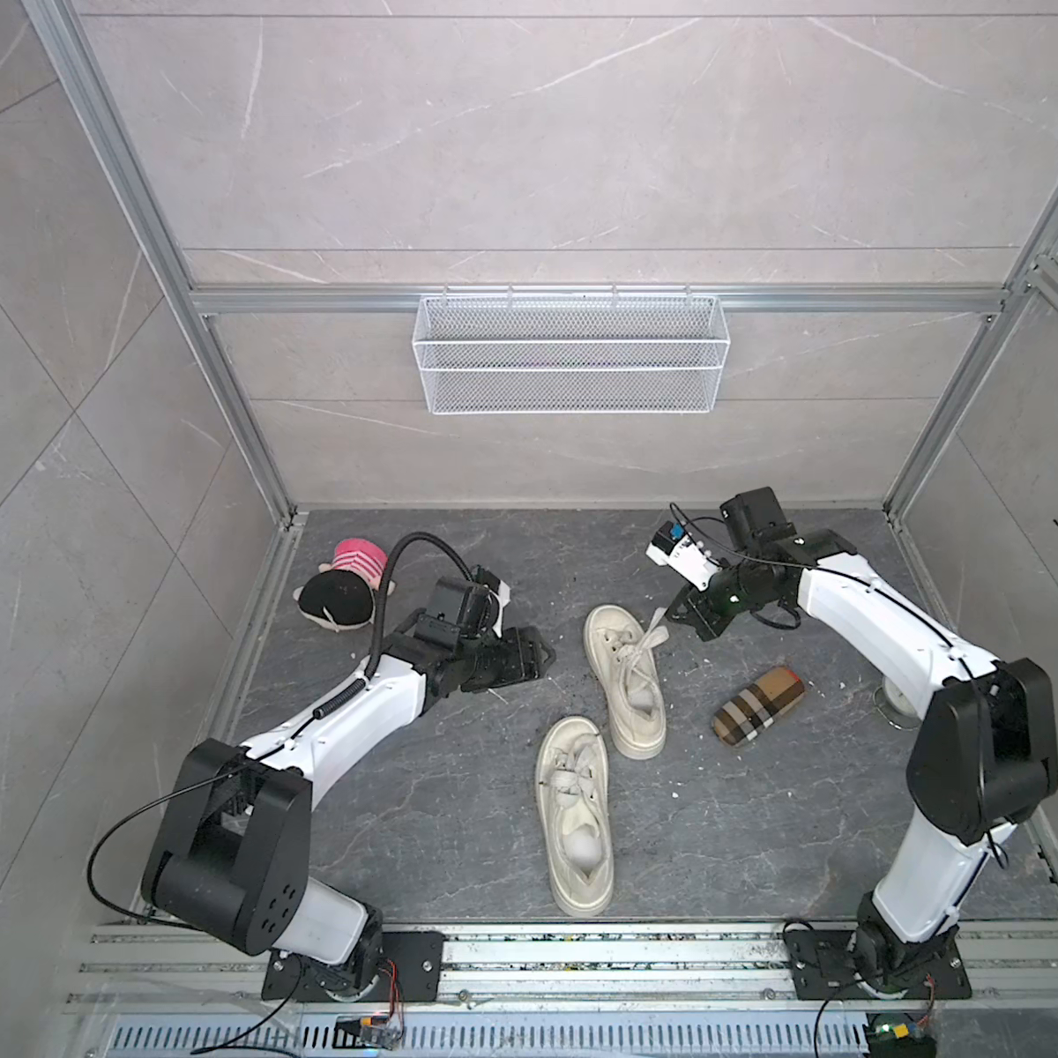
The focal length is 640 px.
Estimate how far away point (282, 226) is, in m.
0.872
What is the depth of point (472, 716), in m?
0.957
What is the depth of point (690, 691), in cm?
99.2
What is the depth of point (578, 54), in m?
0.720
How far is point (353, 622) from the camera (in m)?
1.010
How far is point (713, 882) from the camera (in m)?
0.817
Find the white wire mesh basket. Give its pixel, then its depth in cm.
(464, 366), 95.6 cm
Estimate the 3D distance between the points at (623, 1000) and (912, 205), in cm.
106.2
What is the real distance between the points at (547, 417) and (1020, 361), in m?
0.731
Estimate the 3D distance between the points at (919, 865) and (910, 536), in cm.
83.7
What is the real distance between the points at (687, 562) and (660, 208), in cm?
46.9
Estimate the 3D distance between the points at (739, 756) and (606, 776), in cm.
20.3
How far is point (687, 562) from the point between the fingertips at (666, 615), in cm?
11.2
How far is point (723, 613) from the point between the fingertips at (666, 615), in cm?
11.3
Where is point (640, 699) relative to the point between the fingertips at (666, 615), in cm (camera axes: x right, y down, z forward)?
-3.3, 12.3, 2.9
